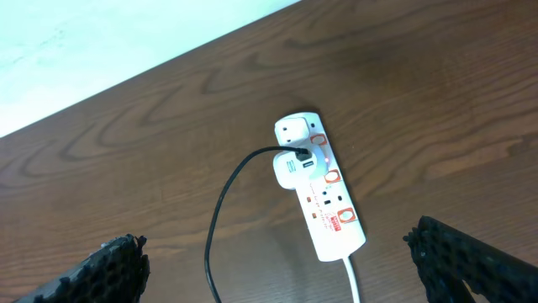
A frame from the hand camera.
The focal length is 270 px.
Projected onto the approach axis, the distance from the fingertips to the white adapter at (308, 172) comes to 232 mm.
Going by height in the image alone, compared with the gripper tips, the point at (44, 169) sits higher.
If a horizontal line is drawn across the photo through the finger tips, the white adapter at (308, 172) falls above it.
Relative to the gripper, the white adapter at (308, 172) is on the right.
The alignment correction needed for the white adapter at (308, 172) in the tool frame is 52 mm to the right and 99 mm down.
